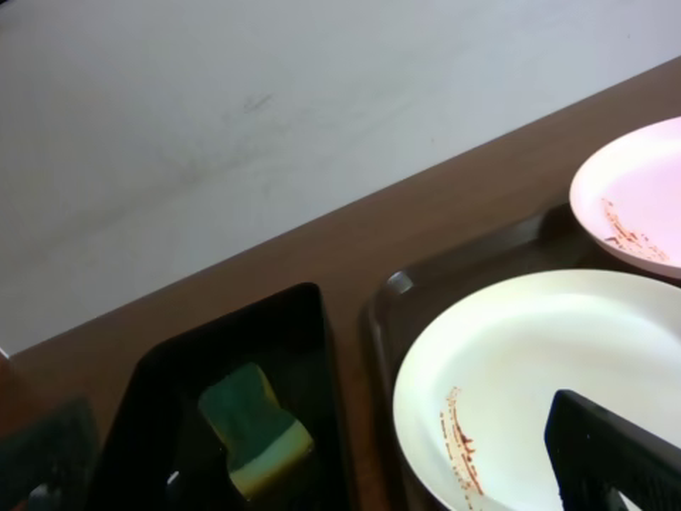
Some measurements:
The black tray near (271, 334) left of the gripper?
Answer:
yes
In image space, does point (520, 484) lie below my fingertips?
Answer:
yes
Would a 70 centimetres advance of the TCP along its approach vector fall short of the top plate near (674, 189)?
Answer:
no
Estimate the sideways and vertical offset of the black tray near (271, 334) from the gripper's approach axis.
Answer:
4.9 centimetres left and 17.9 centimetres down
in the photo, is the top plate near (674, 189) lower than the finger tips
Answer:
no
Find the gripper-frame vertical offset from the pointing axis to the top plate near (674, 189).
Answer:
3.8 centimetres down
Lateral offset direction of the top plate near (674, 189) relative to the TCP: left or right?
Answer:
right
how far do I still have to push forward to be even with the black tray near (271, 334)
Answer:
roughly 27.8 centimetres
